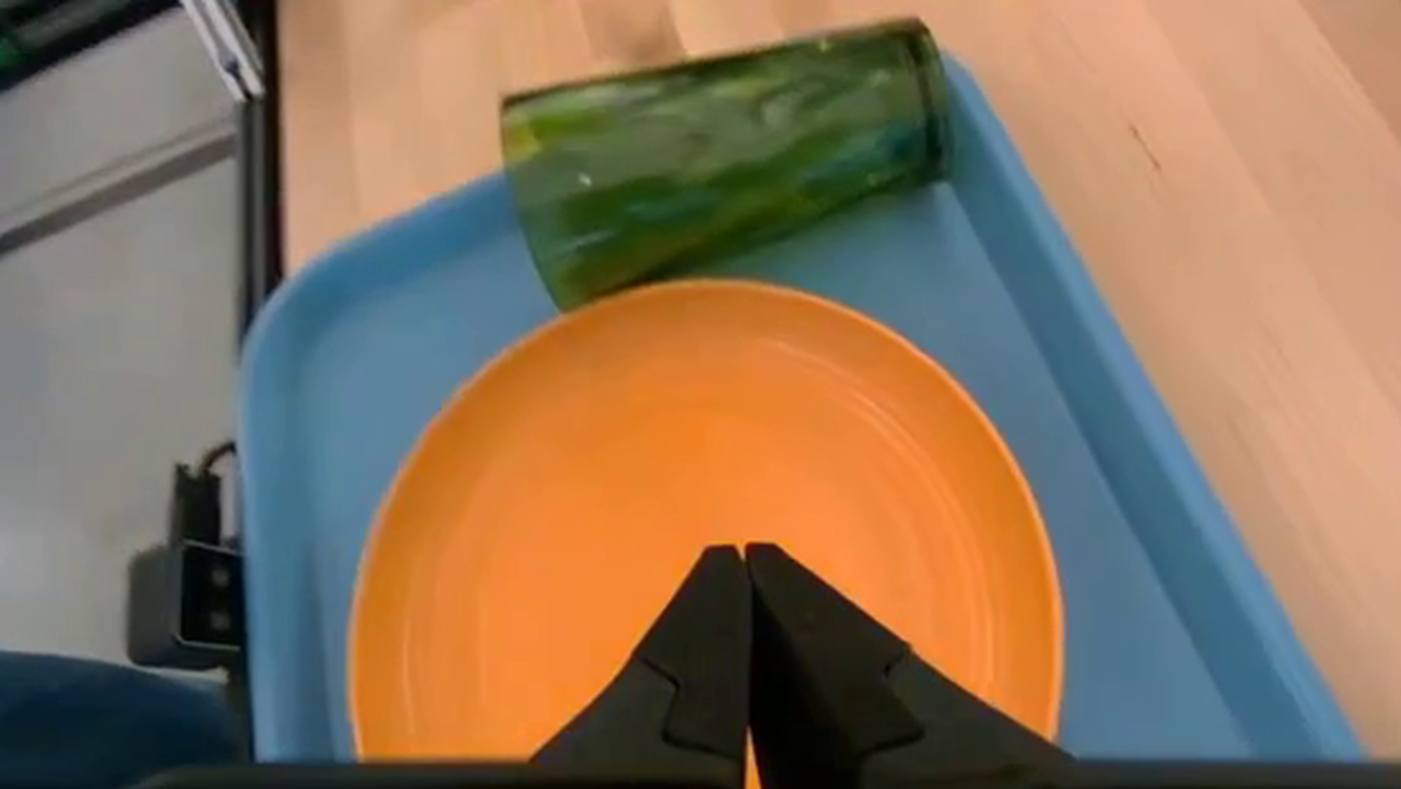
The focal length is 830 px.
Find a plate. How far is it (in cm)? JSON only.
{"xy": [708, 412], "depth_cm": 33.3}
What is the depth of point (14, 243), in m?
1.996
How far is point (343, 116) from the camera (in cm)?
47.0
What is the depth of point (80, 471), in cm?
169.0
